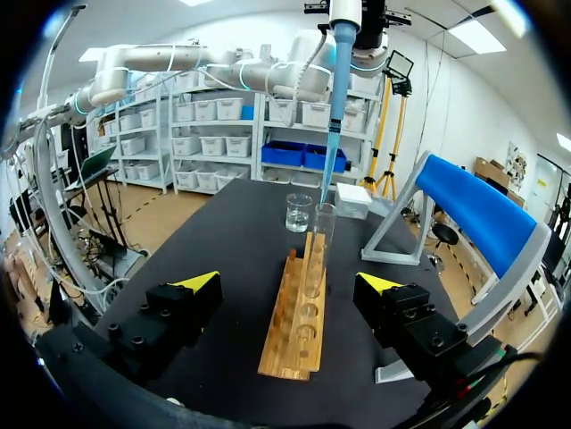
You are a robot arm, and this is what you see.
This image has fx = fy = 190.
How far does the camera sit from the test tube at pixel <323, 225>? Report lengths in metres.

About 0.169 metres from the camera.

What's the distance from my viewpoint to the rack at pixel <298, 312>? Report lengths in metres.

Roughly 0.197 metres.

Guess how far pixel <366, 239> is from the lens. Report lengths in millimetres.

The depth is 478 millimetres.

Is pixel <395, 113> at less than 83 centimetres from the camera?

no

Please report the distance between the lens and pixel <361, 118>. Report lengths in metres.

1.565 metres, roughly.

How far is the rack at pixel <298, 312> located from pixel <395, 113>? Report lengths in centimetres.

Roughly 249.4 centimetres.

